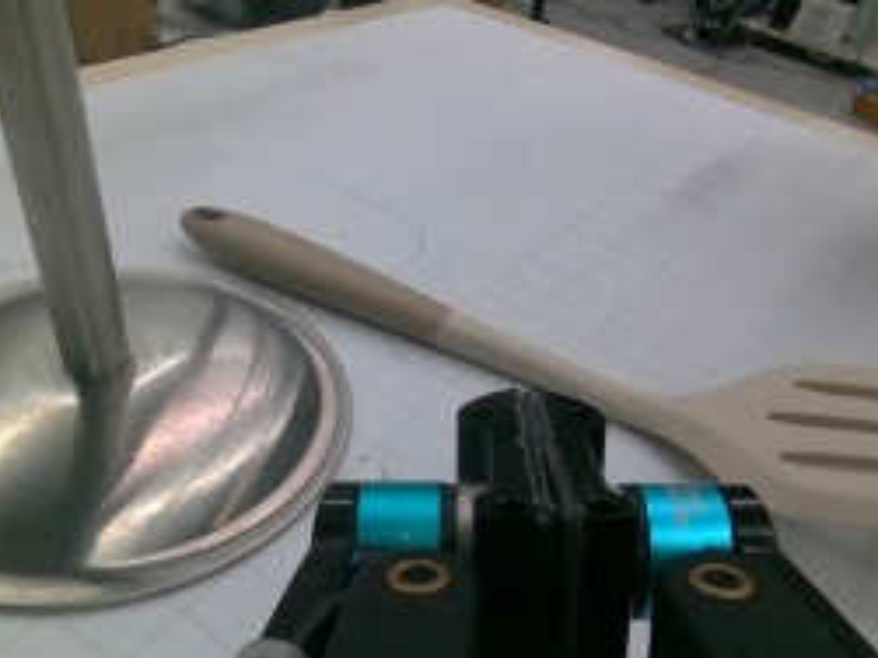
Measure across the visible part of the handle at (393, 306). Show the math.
Physical span ~ 18.8 cm
Edge pixels: (182, 218), (637, 408)
Span in pixels = sqrt((637 - 182)**2 + (408 - 218)**2) = 493 px
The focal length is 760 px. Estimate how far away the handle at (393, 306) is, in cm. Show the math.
Distance = focal length * physical span / span in pixels = 760 * 18.8 / 493 = 29.0 cm
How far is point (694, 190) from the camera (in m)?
0.418
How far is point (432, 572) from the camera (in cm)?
6.7
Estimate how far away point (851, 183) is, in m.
0.461
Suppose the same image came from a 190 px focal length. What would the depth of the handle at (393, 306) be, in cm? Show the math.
Distance = focal length * physical span / span in pixels = 190 * 18.8 / 493 = 7.2 cm
